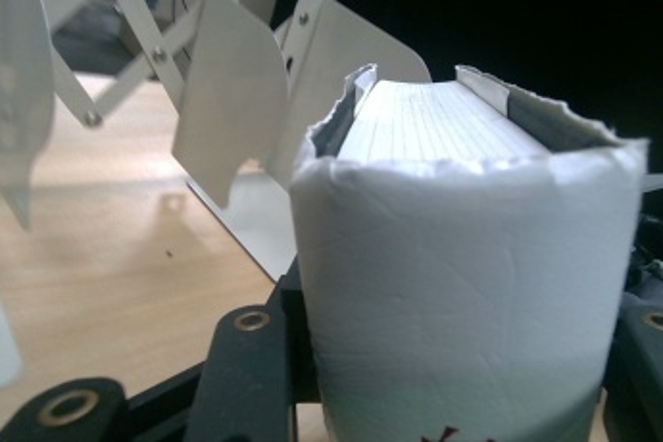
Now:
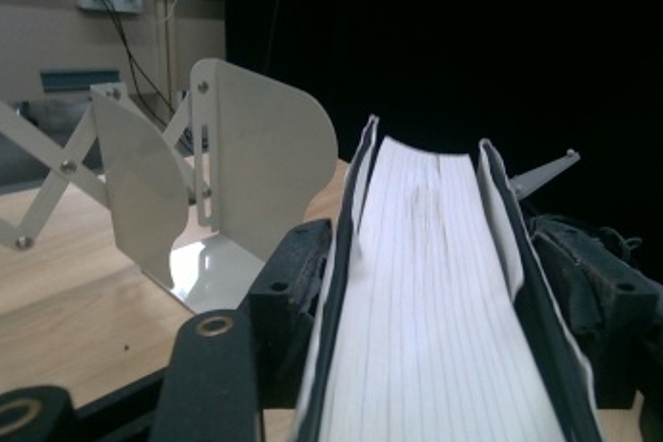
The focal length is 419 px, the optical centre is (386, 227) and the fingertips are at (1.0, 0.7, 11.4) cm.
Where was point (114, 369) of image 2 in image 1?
[156, 272]
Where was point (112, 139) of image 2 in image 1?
[208, 41]
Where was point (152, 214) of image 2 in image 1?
[217, 133]
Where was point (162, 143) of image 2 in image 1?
[275, 56]
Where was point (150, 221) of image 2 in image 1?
[214, 141]
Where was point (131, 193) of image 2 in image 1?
[205, 105]
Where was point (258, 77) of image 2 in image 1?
[358, 20]
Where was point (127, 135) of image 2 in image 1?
[225, 41]
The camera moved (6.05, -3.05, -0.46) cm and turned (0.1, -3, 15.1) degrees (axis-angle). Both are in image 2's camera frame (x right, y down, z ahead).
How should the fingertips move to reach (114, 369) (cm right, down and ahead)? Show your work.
In image 1: (156, 272)
Lens distortion: small
With the camera's turn undone = (156, 272) rotated by (-0.1, 3, -15.1) degrees = (203, 326)
Parallax in x = 203 - 114 = 89 px
Pixels from centre = 203 - 386 = -183 px
Depth = (focal length * move right - pixels from centre * move ahead) / parallax = (419 * 6.05 - (-183) * (-0.46)) / 89 = (2534.95 - 84.18) / 89 = 2450.77 / 89 = 27.5 cm
Right of the camera ~ -18.1 cm
Down from the camera ~ 9.5 cm
Offset = (right, down, depth) - fingertips = (-18.1, 9.5, 27.5) - (1.0, 0.7, 11.4) = (-19.1, 8.8, 16.1) cm
Between the fingers? no
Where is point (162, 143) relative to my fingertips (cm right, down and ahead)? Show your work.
In image 1: (275, 56)
Lens distortion: small
With the camera's turn undone = (275, 56) rotated by (-0.1, 3, -15.1) degrees = (258, 91)
Parallax in x = 258 - 162 = 96 px
Pixels from centre = 258 - 386 = -128 px
Depth = (focal length * move right - pixels from centre * move ahead) / parallax = (419 * 6.05 - (-128) * (-0.46)) / 96 = (2534.95 - 58.88) / 96 = 2476.07 / 96 = 25.8 cm
Right of the camera ~ -14.0 cm
Down from the camera ~ -5.2 cm
Offset = (right, down, depth) - fingertips = (-14.0, -5.2, 25.8) - (1.0, 0.7, 11.4) = (-15.0, -5.9, 14.4) cm
Between the fingers? no
